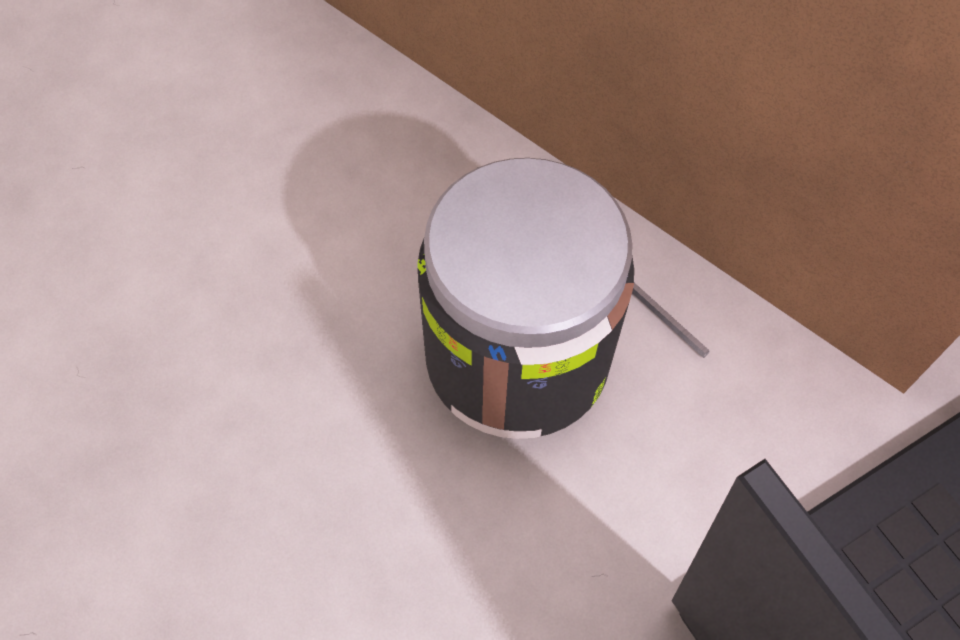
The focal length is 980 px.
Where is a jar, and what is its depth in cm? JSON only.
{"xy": [523, 295], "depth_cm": 35.3}
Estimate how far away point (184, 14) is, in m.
0.55
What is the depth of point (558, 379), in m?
0.38
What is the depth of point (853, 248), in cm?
40.2
